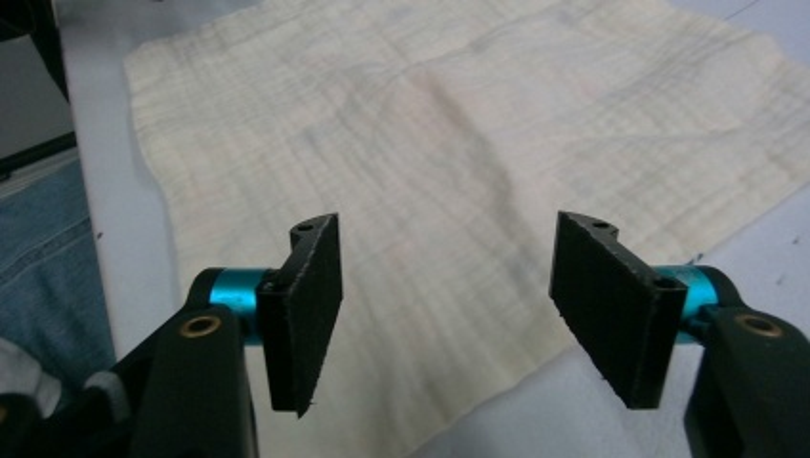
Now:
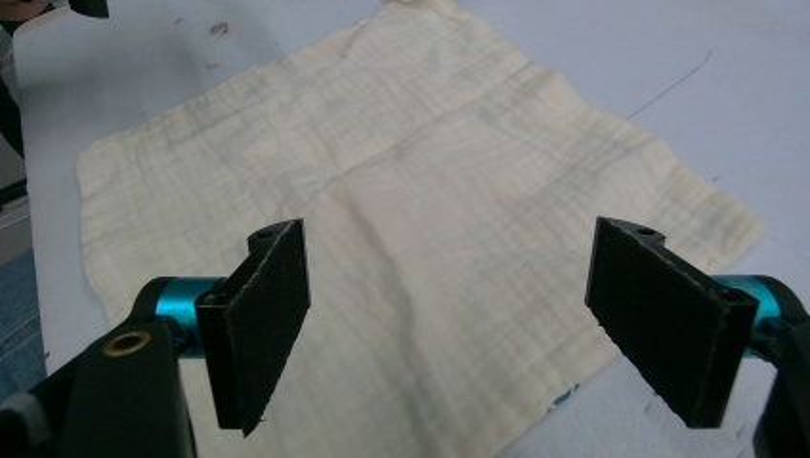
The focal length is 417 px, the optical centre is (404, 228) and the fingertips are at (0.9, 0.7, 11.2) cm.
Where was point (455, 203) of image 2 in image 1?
[543, 92]
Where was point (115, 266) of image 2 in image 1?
[173, 148]
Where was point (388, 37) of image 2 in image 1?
out of view
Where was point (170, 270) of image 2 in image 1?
[233, 154]
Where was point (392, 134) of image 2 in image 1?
[465, 35]
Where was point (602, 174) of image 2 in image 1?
[705, 63]
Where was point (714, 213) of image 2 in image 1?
out of view
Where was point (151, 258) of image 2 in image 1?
[211, 143]
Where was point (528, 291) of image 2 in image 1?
[634, 168]
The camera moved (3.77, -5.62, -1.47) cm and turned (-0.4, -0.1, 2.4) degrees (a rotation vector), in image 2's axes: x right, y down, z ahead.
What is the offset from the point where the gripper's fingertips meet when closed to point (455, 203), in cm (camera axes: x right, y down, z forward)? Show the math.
Same point in image 1: (543, 92)
Lens distortion: small
Without the rotation = (543, 92) rotated by (0.4, 0.1, -2.4) degrees = (538, 83)
Parallax in y = 83 - 203 = -120 px
Pixels from centre = 83 - 228 = -145 px
Depth = (focal length * move down - pixels from centre * move ahead) / parallax = (417 * (-5.62) - (-145) * (-1.47)) / (-120) = (-2343.54 - 213.15) / (-120) = -2556.69 / (-120) = 21.3 cm
Right of the camera = (x - centre x) * depth / focal length = (455 - 404) * 21.3 / 417 = 2.6 cm
Down from the camera = (y - centre y) * depth / focal length = (203 - 228) * 21.3 / 417 = -1.3 cm
Offset = (right, down, depth) - fingertips = (2.6, -1.3, 21.3) - (0.9, 0.7, 11.2) = (1.7, -2.0, 10.1) cm
If I closed now, would that point be between the fingertips? no
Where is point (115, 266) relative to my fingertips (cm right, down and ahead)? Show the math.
Same point in image 1: (173, 148)
Lens distortion: small
Without the rotation = (173, 148) rotated by (0.4, 0.1, -2.4) degrees = (170, 155)
Parallax in y = 155 - 266 = -111 px
Pixels from centre = 155 - 228 = -73 px
Depth = (focal length * move down - pixels from centre * move ahead) / parallax = (417 * (-5.62) - (-73) * (-1.47)) / (-111) = (-2343.54 - 107.31) / (-111) = -2450.85 / (-111) = 22.1 cm
Right of the camera ~ -15.5 cm
Down from the camera ~ 2.0 cm
Offset = (right, down, depth) - fingertips = (-15.5, 2.0, 22.1) - (0.9, 0.7, 11.2) = (-16.4, 1.3, 10.9) cm
If I closed now, would that point be between the fingertips? no
